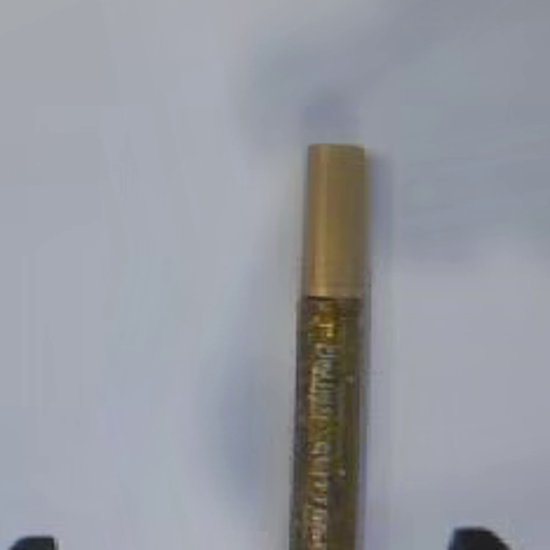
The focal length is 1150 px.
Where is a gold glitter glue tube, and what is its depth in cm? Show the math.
Location: (332, 304)
Edges: (295, 445), (360, 447)
Apparent size = √((360 − 295)² + (447 − 445)²) = 65 px
Actual size ≈ 1.5 cm
Depth = focal length × actual size / apparent size = 1150 × 1.5 / 65 = 26.5 cm
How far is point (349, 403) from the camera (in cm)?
24.7
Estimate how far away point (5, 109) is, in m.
0.268
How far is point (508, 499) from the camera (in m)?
0.255
